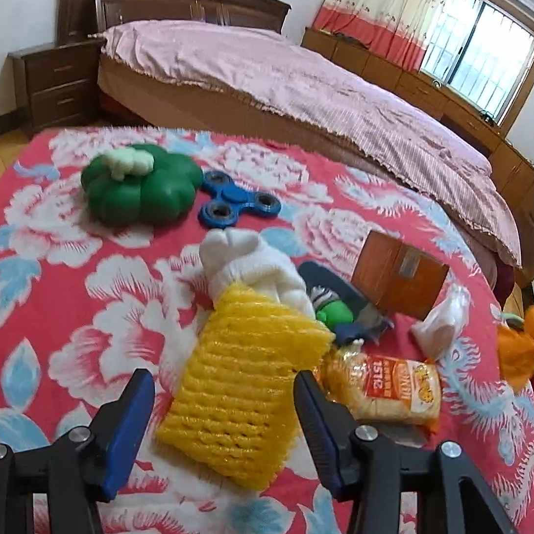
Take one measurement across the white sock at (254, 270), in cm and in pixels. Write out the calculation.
Actual size ≈ 5.6 cm
Edges: (201, 262), (303, 278)
Size in pixels = √((303 - 201)² + (278 - 262)²) = 103 px
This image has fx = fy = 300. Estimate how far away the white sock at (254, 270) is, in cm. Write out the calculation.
Distance from the camera = focal length · actual size / size in pixels = 300 · 5.6 / 103 = 16.3 cm
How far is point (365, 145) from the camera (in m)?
0.675
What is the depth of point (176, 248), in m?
0.198
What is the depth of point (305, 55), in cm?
157.7
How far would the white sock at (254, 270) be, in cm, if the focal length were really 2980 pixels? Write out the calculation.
Distance from the camera = focal length · actual size / size in pixels = 2980 · 5.6 / 103 = 162.0 cm
